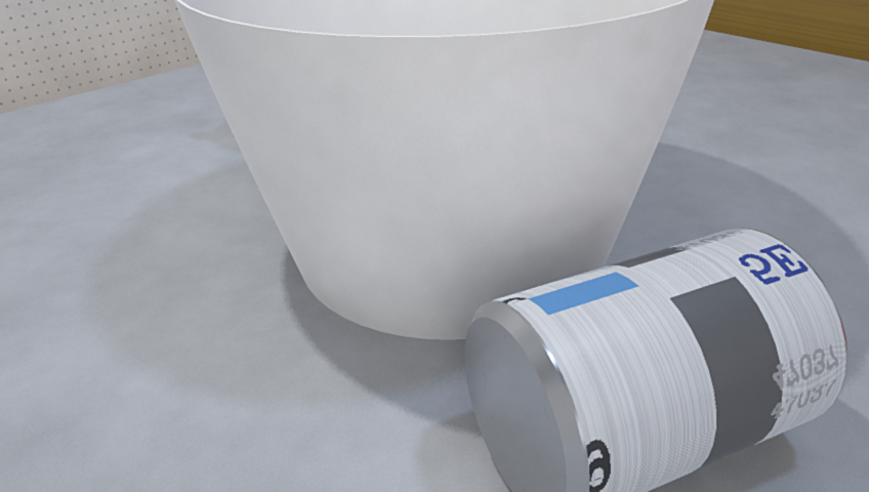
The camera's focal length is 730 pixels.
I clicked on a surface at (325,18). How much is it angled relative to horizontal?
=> 77°
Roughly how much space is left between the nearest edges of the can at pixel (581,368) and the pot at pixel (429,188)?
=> 3 centimetres
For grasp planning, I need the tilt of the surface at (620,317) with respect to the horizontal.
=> 17°
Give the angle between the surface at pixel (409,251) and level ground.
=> 76°
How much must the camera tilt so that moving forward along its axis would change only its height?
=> 58°
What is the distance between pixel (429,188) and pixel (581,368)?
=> 9 centimetres
